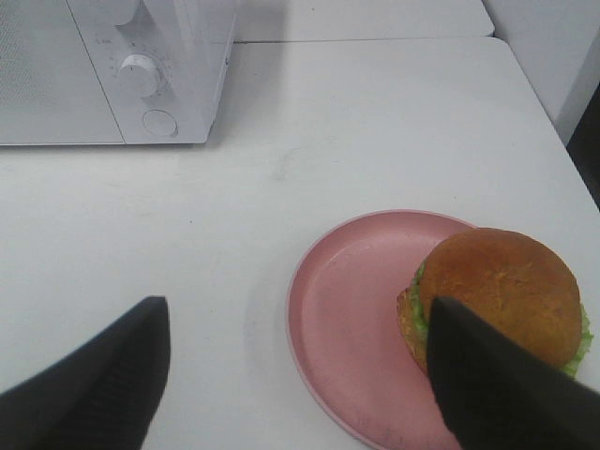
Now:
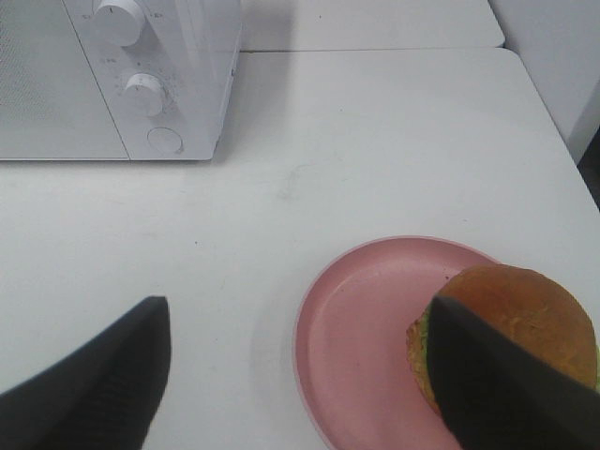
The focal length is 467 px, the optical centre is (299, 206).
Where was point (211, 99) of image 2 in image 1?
[205, 83]
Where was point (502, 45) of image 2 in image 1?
[492, 34]
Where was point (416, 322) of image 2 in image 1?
[407, 290]
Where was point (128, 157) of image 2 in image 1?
[124, 141]
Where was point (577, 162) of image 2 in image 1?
[565, 143]
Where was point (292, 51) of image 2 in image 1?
[285, 41]
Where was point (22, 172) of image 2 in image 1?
[20, 158]
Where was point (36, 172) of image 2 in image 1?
[33, 157]
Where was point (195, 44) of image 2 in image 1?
[188, 25]
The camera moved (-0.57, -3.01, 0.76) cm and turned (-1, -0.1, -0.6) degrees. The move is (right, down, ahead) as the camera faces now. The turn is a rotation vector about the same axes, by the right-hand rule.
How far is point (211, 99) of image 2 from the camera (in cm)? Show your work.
In image 1: (205, 83)
Lens distortion: small
Corrected for the turn = (205, 83) rotated by (1, 0.1, 0.6) degrees = (207, 73)
Parallax in y = 73 - 99 = -26 px
Pixels from centre = 73 - 206 = -133 px
Depth = (focal length * move down - pixels from centre * move ahead) / parallax = (467 * (-3.01) - (-133) * 0.76) / (-26) = (-1405.67 - (-101.08)) / (-26) = -1304.59 / (-26) = 50.2 cm
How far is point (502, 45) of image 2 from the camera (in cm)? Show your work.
In image 1: (492, 34)
Lens distortion: small
Corrected for the turn = (492, 34) rotated by (1, 0.1, 0.6) degrees = (496, 27)
Parallax in y = 27 - 45 = -18 px
Pixels from centre = 27 - 206 = -179 px
Depth = (focal length * move down - pixels from centre * move ahead) / parallax = (467 * (-3.01) - (-179) * 0.76) / (-18) = (-1405.67 - (-136.04)) / (-18) = -1269.63 / (-18) = 70.5 cm
